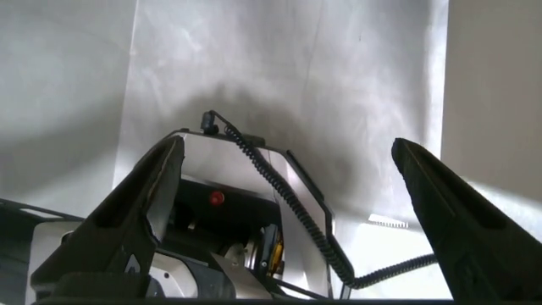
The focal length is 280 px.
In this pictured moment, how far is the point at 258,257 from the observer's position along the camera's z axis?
1.809 feet

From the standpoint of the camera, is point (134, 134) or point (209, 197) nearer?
point (209, 197)

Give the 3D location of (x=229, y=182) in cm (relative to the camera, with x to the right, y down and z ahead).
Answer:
(-7.9, 6.1, 56.3)

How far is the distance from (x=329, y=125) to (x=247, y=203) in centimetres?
33.0

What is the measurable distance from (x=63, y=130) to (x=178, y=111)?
11.87 inches

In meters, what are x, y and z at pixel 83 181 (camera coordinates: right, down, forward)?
(-0.558, 0.089, 0.837)

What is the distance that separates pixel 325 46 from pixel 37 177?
0.81 metres

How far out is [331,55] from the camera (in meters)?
0.72

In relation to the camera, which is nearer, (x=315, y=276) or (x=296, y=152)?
(x=315, y=276)

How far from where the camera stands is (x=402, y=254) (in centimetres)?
74.6

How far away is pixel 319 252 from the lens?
52.2cm

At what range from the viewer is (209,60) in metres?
0.81

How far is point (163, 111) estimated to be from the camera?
2.889 feet

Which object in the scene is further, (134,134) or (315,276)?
(134,134)

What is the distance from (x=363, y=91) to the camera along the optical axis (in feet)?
2.35

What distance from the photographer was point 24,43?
0.60 m

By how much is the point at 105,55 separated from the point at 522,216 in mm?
1139

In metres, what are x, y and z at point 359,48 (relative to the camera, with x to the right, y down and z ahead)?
(0.233, -0.263, 0.704)

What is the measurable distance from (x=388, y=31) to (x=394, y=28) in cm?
1.5

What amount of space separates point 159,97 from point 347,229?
692 mm

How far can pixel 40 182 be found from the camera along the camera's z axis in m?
0.71
